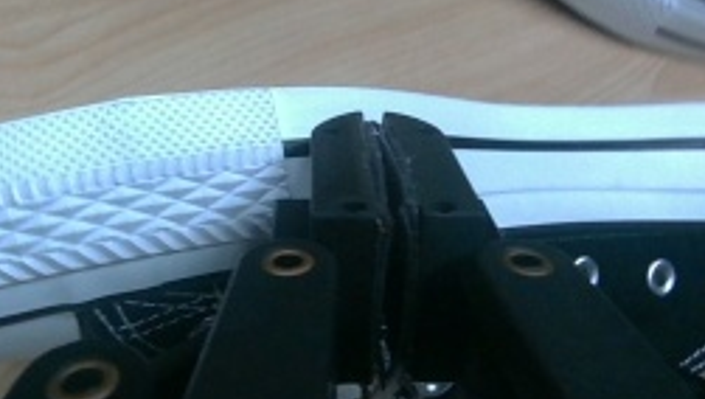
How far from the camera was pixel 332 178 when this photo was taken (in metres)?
0.086

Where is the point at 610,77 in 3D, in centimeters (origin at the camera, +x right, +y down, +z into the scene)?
(11.2, -5.3, 26.7)

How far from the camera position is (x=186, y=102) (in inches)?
4.29

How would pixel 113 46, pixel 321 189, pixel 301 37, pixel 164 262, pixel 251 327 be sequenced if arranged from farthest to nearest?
pixel 301 37 → pixel 113 46 → pixel 164 262 → pixel 321 189 → pixel 251 327

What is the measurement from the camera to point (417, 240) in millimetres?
79

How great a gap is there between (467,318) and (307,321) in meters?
0.026

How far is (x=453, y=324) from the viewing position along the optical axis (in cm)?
8.3

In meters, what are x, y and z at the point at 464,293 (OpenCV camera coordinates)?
(0.014, 0.012, 0.079)

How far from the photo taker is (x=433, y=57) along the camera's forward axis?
25.0 centimetres

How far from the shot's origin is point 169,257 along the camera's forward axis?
0.342 feet

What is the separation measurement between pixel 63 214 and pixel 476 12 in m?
0.222

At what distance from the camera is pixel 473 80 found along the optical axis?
0.248 meters

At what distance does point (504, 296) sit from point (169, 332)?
65 mm

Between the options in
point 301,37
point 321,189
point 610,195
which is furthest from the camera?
point 301,37

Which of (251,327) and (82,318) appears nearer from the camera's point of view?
(251,327)

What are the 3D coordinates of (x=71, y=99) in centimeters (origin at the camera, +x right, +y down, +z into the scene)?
(-9.7, -3.4, 20.1)

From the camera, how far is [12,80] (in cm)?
20.0

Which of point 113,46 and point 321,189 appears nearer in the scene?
point 321,189

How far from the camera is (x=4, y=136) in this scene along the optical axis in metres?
0.098

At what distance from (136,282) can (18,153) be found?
2.9 cm

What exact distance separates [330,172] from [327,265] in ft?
0.064

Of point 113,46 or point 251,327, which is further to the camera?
point 113,46
